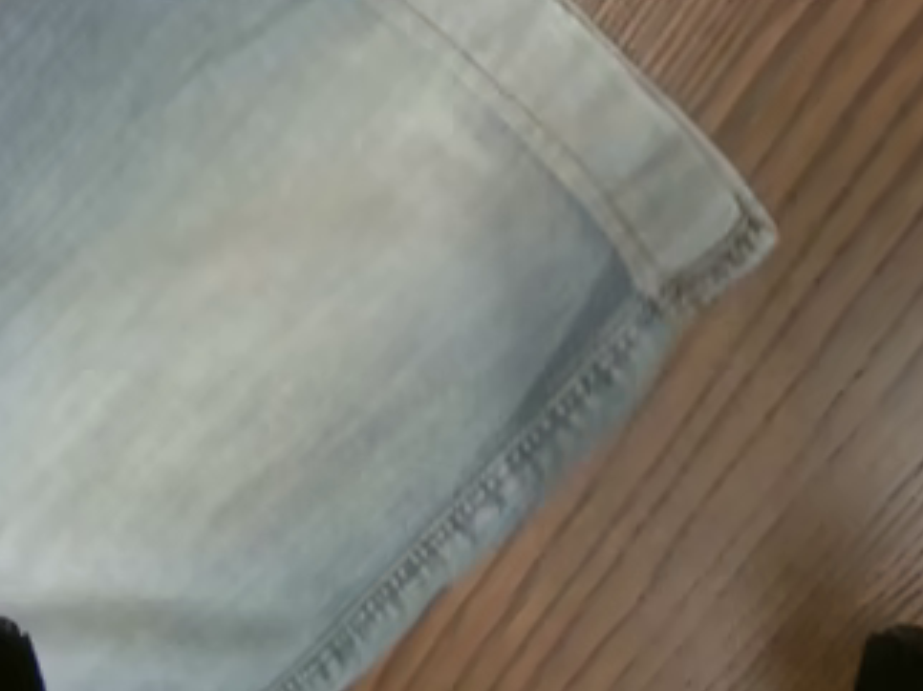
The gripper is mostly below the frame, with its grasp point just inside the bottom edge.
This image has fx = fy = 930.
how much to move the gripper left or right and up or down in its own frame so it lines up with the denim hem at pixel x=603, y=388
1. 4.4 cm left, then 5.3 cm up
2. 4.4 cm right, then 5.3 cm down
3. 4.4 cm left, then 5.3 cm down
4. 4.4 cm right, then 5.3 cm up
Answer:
2
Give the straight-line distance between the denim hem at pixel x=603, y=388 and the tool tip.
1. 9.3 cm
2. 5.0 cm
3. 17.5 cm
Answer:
3
